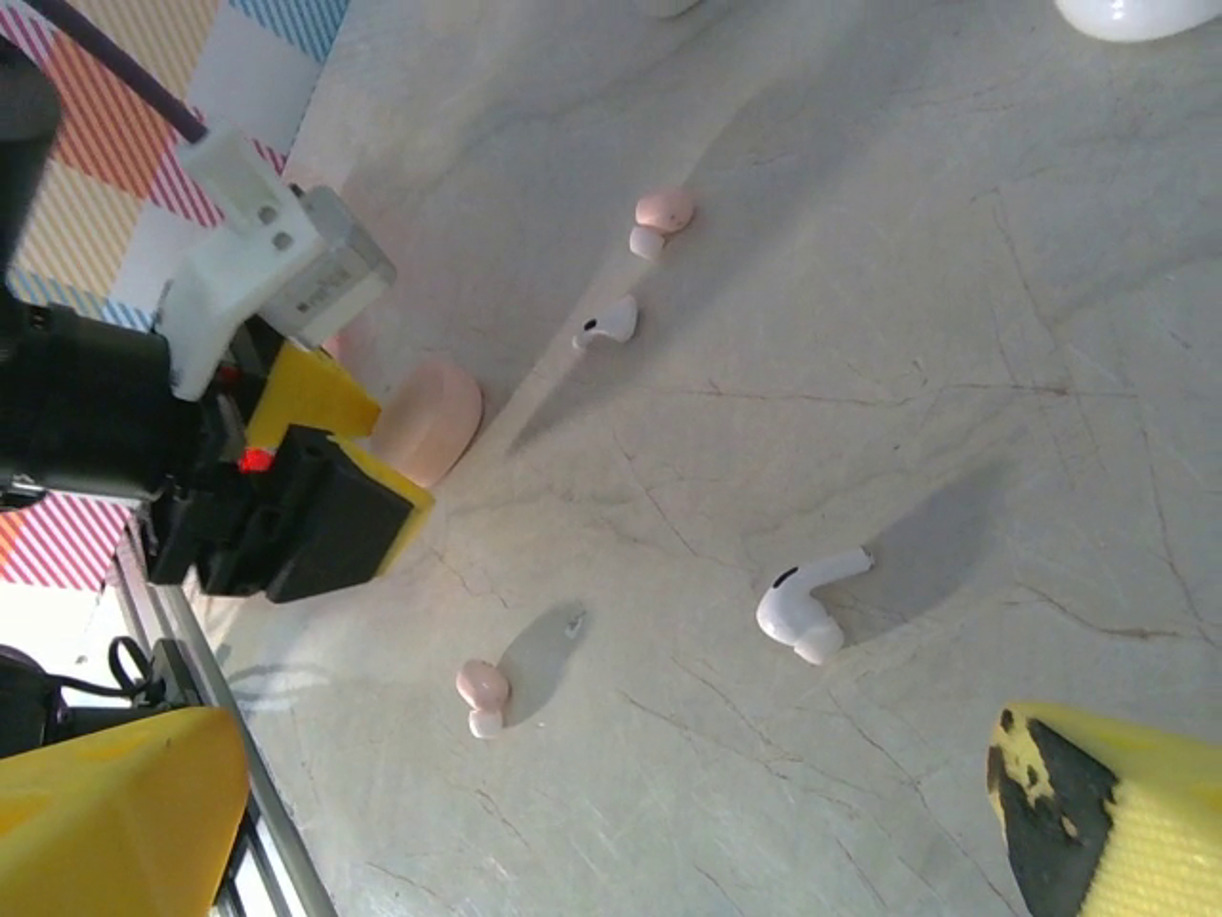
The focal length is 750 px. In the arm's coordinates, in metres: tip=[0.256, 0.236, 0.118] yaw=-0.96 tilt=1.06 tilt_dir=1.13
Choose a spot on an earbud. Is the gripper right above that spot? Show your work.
Earbud: at (617, 323)
Where the gripper would land: (935, 754)
Error right in the picture ≈ -0.081 m
Error up in the picture ≈ 0.144 m
Picture right, in the arm's axes = (cos(yaw), sin(yaw)) = (cos(-0.96), sin(-0.96)) = (0.574, -0.819)
Picture up, in the arm's axes = (-sin(yaw), cos(yaw)) = (0.819, 0.574)
Move = error right × picture right + error up × picture up = -0.081 × (0.574, -0.819) + 0.144 × (0.819, 0.574) = (0.071, 0.149) m
New position = tip + move = (0.256, 0.236) + (0.071, 0.149) = (0.327, 0.385) m
Length of the move = √(0.071² + 0.149²) = 0.165 m
Lined up (within 0.02 m)? 0.165 ≥ 0.02, so no
